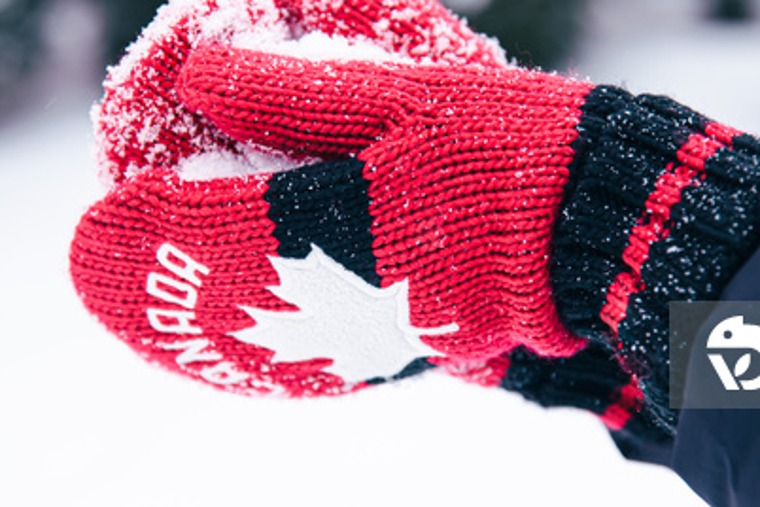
Operator: What's your best estimate of how long the mitten thumb at column 295, row 99 is?
Options: 55 mm | 37 mm | 82 mm | 25 mm
Robot: 82 mm
Operator: is the ribbed knit cuff at column 660, row 222 thinner than 200 mm across
Options: Yes | No
Robot: Yes
Operator: How wide do my fingers need to spread to hold the mitten thumb at column 295, row 99?
Options: 18 mm | 32 mm
Robot: 32 mm
Operator: Report the point-to-point distance between the red mitten at column 263, row 21 and the ribbed knit cuff at column 660, row 222.
Options: 169 mm | 93 mm | 305 mm
Robot: 169 mm
